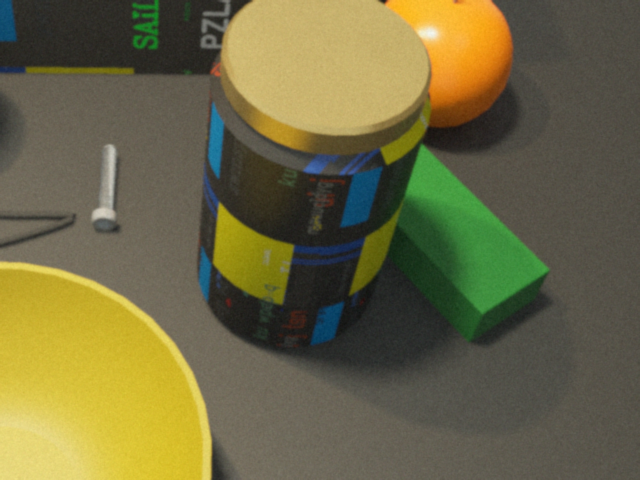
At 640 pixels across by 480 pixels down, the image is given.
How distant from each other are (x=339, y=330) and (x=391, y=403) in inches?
1.66

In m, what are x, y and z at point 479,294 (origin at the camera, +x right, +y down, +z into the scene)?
(0.077, 0.026, 0.490)

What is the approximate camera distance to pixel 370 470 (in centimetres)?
45.7

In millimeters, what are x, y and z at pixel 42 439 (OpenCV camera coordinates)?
(-120, 86, 440)

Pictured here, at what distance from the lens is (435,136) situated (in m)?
0.587

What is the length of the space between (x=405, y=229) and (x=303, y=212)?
117 millimetres

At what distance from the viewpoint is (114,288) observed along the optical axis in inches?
19.53

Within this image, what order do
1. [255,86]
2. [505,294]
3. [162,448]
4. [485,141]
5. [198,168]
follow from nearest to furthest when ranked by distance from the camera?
[255,86] → [162,448] → [505,294] → [198,168] → [485,141]

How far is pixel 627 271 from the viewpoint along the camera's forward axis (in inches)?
21.53

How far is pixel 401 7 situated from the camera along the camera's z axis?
54.8 centimetres

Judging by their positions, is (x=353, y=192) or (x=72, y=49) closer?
(x=353, y=192)

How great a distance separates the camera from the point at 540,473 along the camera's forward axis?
46.8 cm

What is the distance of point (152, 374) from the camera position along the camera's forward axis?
428 mm

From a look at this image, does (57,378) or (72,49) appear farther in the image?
(72,49)

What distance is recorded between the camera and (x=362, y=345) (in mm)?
496

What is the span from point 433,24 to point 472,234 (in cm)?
11.4

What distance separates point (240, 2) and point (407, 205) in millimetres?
145

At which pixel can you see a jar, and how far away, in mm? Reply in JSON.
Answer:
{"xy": [307, 163], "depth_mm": 382}
